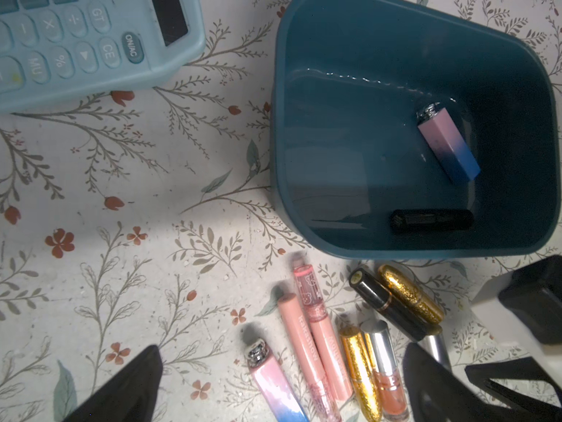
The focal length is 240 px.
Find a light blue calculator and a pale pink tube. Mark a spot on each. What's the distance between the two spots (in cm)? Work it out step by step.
Light blue calculator: pixel (42, 52), depth ≈ 14.9 cm
Pale pink tube: pixel (306, 279), depth ≈ 19.2 cm
Difference across the image ≈ 21.7 cm
Depth difference = 19.2 − 14.9 = 4.3 cm
Distance = √(difference across the image² + depth difference²) = √(21.7² + 4.3²) = 22.1 cm
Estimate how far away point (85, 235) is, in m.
0.166
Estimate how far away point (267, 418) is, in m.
0.192
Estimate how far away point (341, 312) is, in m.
0.214
